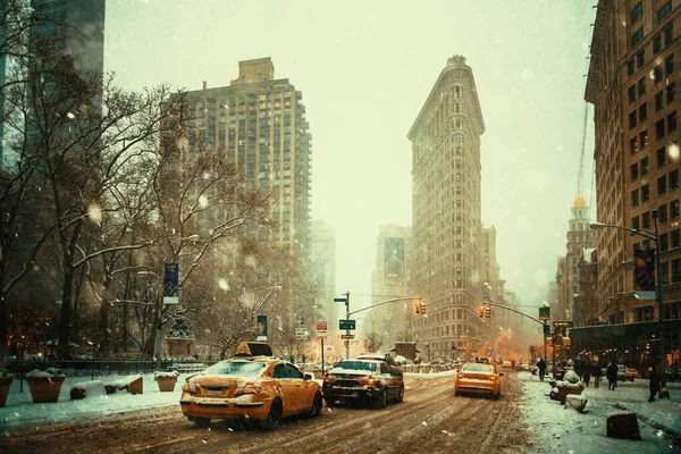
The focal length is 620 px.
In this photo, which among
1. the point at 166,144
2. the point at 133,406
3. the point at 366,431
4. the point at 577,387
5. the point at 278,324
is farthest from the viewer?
the point at 278,324

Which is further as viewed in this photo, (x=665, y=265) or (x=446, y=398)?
(x=665, y=265)

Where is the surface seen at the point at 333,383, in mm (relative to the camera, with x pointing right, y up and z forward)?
(-227, -4799, 19203)

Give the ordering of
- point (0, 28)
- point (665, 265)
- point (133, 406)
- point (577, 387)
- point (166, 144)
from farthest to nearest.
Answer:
point (665, 265) > point (166, 144) > point (0, 28) > point (577, 387) > point (133, 406)

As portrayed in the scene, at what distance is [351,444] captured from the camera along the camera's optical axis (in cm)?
1120

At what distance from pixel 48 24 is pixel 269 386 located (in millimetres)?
26559

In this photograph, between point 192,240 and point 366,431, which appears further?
point 192,240

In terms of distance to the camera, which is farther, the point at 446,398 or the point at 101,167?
the point at 101,167

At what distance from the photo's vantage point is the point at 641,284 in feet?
92.8

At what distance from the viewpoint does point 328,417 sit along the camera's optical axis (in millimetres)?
16141

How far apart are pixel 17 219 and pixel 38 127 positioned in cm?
1341

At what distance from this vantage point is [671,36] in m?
59.5

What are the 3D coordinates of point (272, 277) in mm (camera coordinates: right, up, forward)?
(-7476, -5591, 69125)

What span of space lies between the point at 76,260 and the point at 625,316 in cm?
5560

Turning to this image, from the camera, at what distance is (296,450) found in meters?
10.4

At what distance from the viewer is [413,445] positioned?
11.3 metres

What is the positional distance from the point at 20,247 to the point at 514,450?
50.0 meters

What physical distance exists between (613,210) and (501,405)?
6395 cm

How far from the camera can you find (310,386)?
1614 centimetres

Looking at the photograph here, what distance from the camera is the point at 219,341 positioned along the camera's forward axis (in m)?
65.7

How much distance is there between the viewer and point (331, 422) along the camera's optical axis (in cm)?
1475

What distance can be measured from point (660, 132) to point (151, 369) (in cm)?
5141

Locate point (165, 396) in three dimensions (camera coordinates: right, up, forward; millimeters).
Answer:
(-6367, -6161, 22672)
